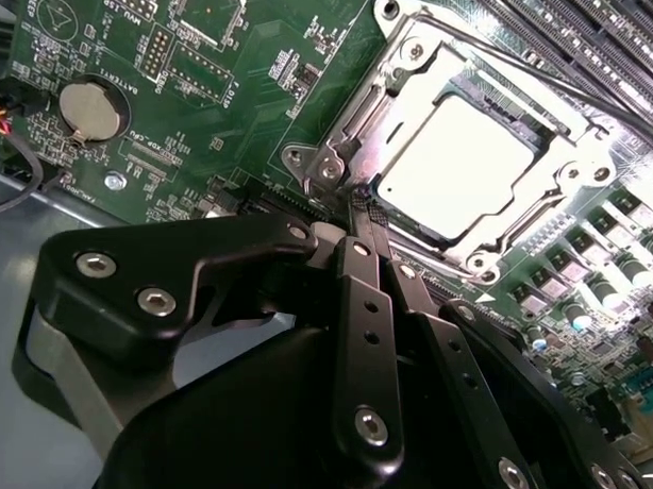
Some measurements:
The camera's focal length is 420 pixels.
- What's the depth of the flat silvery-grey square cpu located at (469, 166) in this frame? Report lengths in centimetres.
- Looks like 14.2 cm.
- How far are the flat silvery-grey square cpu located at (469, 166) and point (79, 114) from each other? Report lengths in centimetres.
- Close to 13.2 cm.
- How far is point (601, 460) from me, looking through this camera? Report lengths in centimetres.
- Estimated at 8.2 cm.
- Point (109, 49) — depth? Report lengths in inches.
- I'd say 5.3 in.
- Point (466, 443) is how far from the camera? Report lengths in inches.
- It's about 2.7 in away.
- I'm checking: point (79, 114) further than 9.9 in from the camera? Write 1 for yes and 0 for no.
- 0
